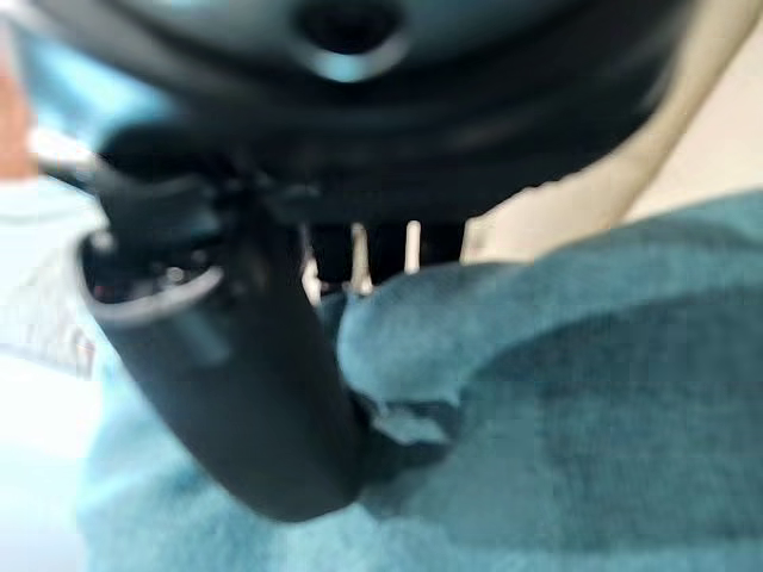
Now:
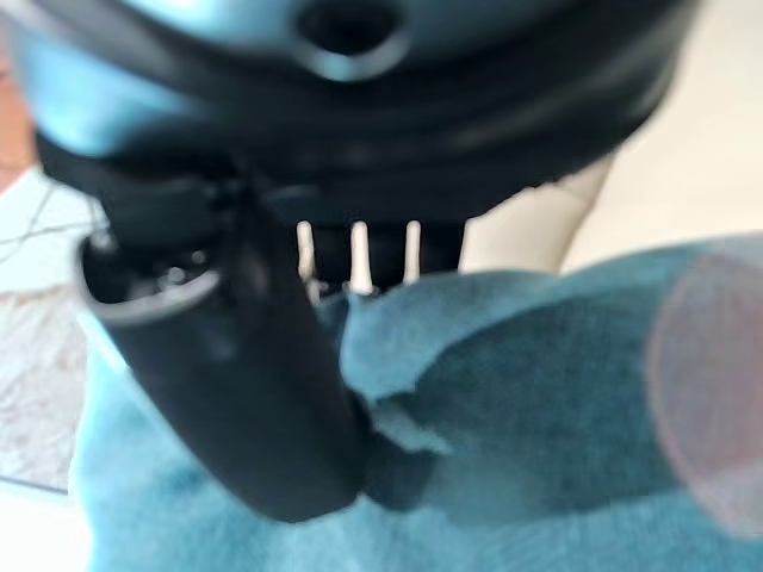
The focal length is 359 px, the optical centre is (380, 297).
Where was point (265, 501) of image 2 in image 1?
on the gripper
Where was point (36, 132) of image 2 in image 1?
on the gripper
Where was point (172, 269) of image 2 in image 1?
on the gripper
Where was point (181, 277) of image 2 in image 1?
on the gripper
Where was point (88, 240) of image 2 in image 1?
on the gripper
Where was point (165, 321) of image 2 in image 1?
on the gripper
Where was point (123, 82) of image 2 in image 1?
on the gripper
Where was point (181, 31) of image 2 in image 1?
on the gripper
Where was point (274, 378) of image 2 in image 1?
on the gripper
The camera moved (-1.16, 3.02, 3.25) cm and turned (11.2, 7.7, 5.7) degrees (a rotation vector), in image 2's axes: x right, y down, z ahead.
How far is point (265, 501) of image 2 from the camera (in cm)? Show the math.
Same point in image 1: it moves with the camera, so can't triangulate
Depth ≈ 8.1 cm
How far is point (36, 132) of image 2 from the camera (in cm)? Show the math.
Same point in image 1: it moves with the camera, so can't triangulate
Depth ≈ 5.2 cm
